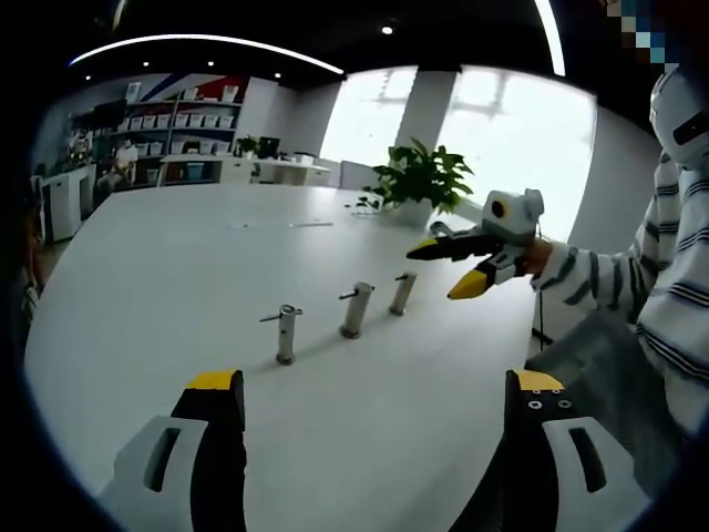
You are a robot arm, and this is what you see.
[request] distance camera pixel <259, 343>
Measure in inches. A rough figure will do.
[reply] About 9in from the camera.
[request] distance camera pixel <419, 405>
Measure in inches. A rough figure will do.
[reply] About 8in from the camera.
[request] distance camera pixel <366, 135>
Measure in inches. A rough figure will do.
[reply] About 131in from the camera.
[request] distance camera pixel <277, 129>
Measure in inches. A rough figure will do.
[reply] About 180in from the camera.
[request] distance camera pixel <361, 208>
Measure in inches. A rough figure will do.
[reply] About 38in from the camera.
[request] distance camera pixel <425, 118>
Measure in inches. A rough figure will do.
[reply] About 98in from the camera.
